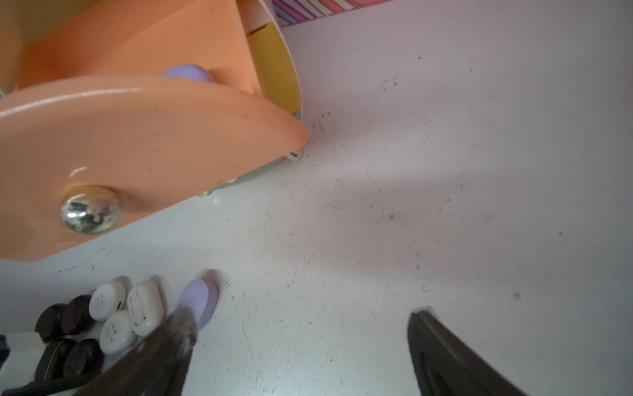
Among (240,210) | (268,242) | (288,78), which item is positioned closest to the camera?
(288,78)

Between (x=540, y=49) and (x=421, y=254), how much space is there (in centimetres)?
30.7

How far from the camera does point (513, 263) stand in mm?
219

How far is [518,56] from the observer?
0.973 feet

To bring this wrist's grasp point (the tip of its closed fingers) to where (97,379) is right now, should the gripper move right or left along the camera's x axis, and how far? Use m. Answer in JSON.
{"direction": "left", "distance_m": 0.059}

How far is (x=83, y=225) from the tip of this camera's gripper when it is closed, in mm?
111

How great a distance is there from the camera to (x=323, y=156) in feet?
1.056

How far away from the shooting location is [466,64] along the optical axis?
31.4cm

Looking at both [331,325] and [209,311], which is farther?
[209,311]

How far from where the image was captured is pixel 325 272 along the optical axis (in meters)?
0.264

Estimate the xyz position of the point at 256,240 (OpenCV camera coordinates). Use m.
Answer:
(-0.068, 0.054, 0.303)

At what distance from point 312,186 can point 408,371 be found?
214 millimetres

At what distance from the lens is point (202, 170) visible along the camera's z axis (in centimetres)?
11.7

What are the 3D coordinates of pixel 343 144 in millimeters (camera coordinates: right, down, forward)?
(55, -72, 320)

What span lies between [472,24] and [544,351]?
39.7 cm

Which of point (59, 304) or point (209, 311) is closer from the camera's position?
point (209, 311)

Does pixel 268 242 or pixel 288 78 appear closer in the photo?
pixel 288 78

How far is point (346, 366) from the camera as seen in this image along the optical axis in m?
0.225

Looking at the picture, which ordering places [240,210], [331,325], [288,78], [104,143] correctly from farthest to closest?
[240,210], [331,325], [288,78], [104,143]

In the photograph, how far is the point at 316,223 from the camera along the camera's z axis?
28.9cm

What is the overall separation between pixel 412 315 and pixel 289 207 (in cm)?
18.3

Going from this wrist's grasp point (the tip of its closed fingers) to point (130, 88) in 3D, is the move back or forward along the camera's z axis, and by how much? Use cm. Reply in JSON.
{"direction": "back", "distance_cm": 1.8}

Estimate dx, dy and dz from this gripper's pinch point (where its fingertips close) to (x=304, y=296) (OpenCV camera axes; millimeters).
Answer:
(-1, 58, 165)

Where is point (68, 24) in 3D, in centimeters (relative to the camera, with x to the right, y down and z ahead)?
(-19.7, -13.5, 18.4)

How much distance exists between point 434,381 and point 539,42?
42.8cm

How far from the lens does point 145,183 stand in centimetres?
11.2

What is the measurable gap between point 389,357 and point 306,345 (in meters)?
0.085
